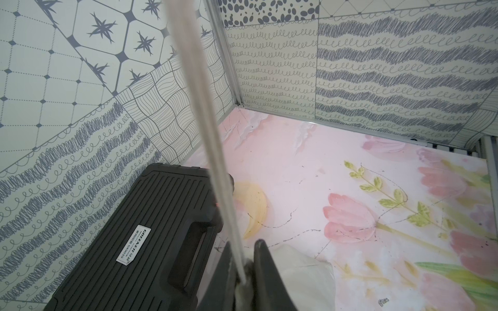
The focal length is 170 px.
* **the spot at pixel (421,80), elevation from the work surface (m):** 0.120
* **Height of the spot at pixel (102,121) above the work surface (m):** 0.233
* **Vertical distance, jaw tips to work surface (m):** 0.302
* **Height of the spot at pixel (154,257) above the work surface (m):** 0.078
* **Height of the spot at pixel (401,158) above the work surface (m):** 0.000
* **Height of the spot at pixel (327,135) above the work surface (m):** 0.000
